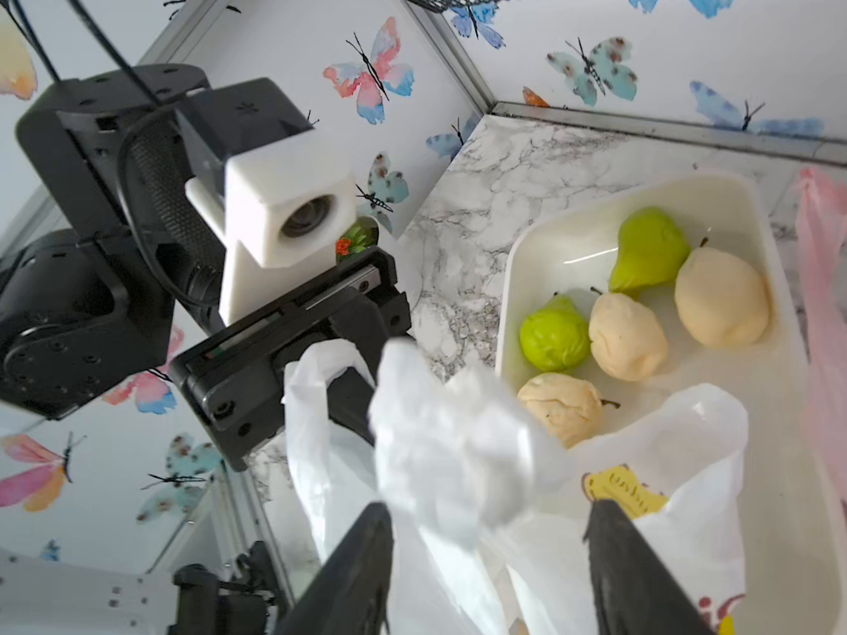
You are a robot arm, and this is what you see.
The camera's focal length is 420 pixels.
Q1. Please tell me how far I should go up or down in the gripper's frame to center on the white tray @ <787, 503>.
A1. 19 centimeters down

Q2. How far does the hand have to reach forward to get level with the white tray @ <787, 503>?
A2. ~15 centimeters

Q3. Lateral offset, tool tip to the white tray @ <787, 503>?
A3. 23 centimeters right

